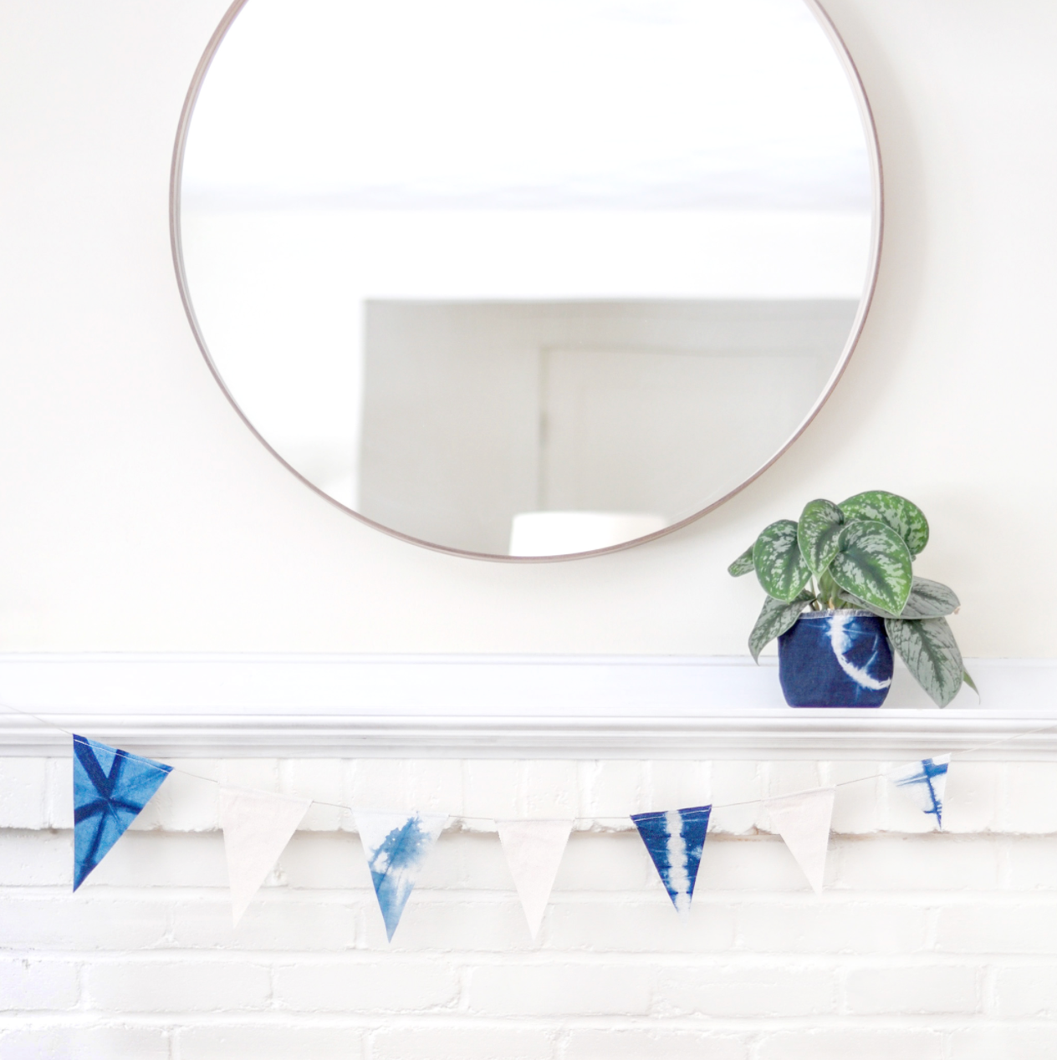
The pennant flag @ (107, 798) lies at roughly 144 centimetres from the camera.
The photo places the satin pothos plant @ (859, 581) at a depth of 133 centimetres.
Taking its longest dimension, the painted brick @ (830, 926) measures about 22 centimetres.
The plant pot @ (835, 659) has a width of 12 centimetres.
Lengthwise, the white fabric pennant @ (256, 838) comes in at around 15 centimetres.
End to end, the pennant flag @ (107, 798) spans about 16 centimetres.
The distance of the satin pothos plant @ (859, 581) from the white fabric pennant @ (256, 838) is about 70 centimetres.
